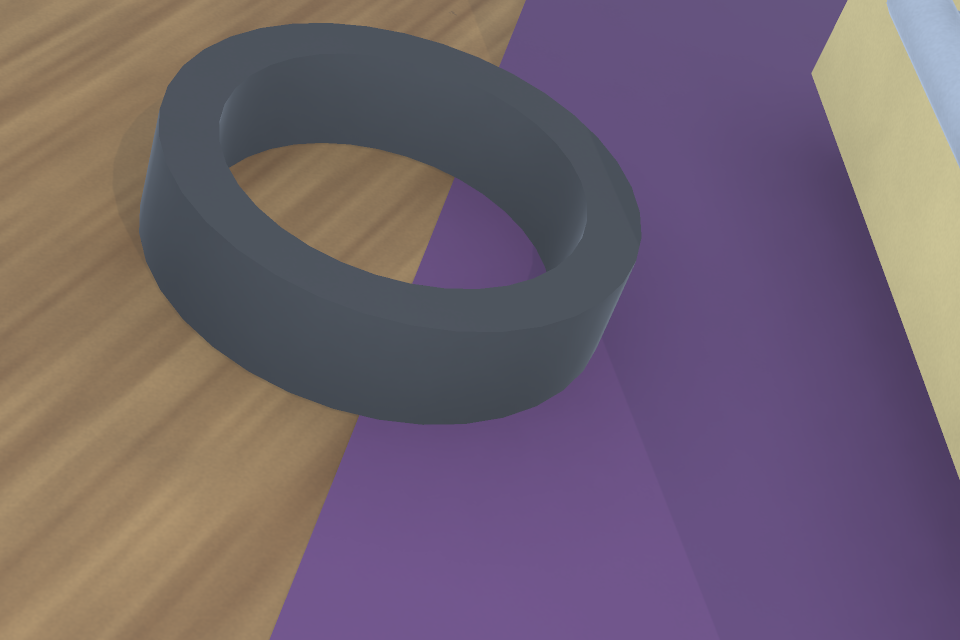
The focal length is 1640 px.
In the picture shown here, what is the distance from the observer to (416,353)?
0.295 metres

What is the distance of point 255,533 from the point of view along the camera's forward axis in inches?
10.91

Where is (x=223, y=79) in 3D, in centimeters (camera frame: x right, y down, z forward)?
(-5.2, -4.9, 33.1)

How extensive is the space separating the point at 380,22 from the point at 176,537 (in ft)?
0.603

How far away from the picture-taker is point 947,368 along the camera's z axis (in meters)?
0.328

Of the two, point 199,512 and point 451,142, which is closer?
point 199,512

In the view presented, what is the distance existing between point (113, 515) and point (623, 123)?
189 mm

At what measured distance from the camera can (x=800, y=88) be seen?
1.487 ft

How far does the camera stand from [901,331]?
1.240 feet

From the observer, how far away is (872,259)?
398 mm

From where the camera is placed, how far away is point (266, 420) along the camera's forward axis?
0.298 metres

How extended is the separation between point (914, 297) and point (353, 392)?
12.5 cm

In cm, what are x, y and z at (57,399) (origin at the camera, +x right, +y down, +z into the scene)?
(-7.4, 1.4, 28.7)

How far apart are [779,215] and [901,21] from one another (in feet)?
0.355

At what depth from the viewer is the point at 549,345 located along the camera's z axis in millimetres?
308

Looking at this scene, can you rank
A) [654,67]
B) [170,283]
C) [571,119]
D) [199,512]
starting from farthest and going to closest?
1. [654,67]
2. [571,119]
3. [170,283]
4. [199,512]

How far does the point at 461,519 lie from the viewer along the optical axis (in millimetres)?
292

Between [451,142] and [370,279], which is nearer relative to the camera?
[370,279]

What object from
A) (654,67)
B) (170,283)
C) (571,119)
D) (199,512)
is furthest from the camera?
(654,67)

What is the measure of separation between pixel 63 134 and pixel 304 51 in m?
0.053

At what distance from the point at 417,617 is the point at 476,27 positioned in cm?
20.0

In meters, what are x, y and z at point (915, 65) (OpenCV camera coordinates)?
(0.077, -0.045, 0.288)

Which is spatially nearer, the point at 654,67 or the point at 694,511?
the point at 694,511
